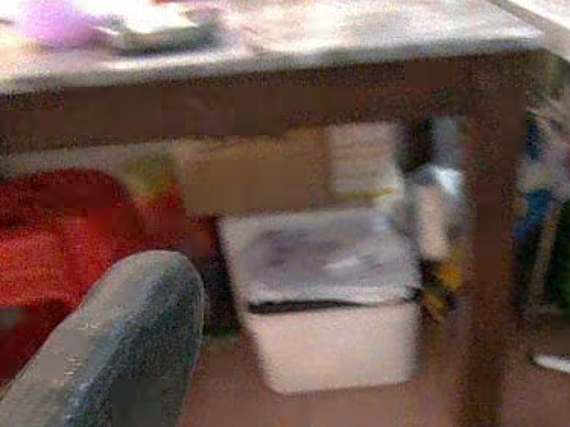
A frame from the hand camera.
more remote of the point at [327, 61] and the point at [266, 271]: the point at [266, 271]
the point at [143, 370] vs the point at [5, 246] nearer: the point at [143, 370]
front-most of the point at [482, 373], the point at [395, 269]: the point at [482, 373]
3D distance between the point at [29, 23] and the point at [395, 269]: 66.9 centimetres
the point at [29, 23] z-depth: 78.9 centimetres
true distance the point at [327, 61] to the point at [482, 373]: 53.3 centimetres
